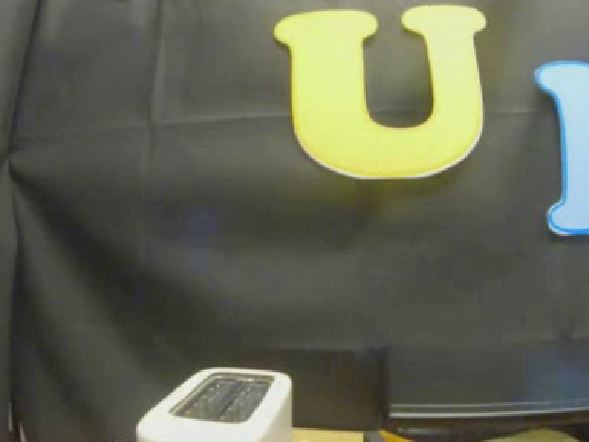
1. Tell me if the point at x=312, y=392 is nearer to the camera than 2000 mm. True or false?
True.
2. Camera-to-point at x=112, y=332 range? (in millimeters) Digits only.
803
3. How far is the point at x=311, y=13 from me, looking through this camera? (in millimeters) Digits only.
807
